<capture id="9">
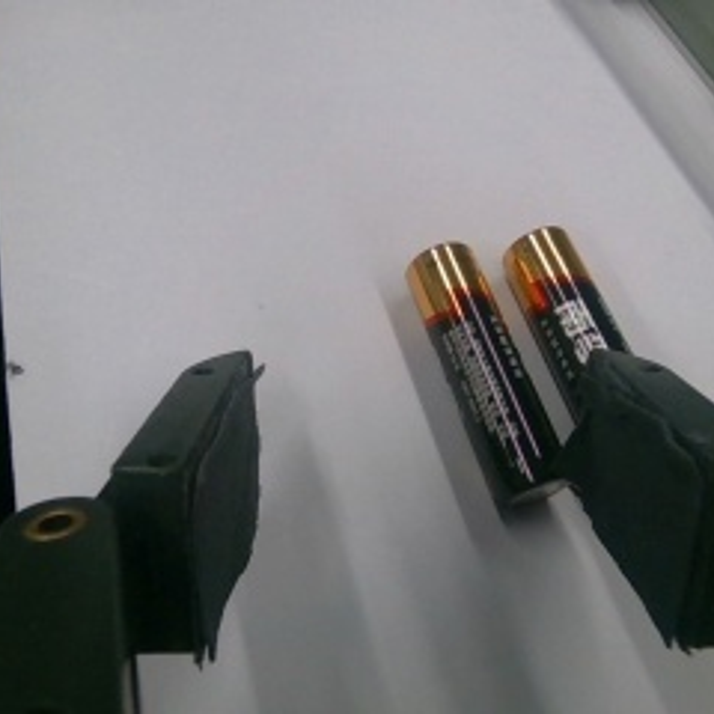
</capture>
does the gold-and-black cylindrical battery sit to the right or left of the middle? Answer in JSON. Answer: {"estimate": "right"}
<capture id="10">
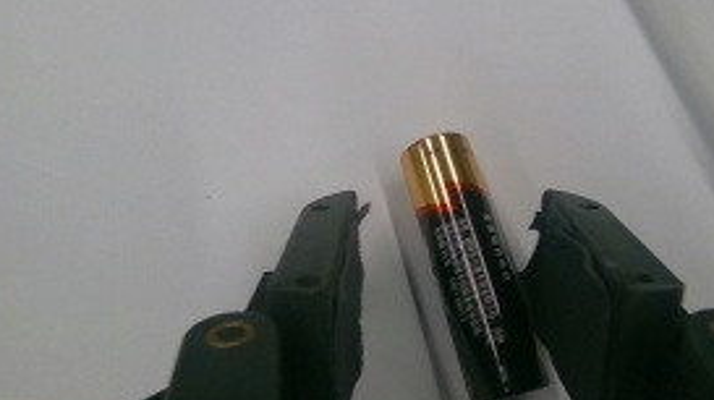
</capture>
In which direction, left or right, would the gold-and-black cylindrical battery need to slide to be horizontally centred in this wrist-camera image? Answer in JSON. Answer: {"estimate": "left"}
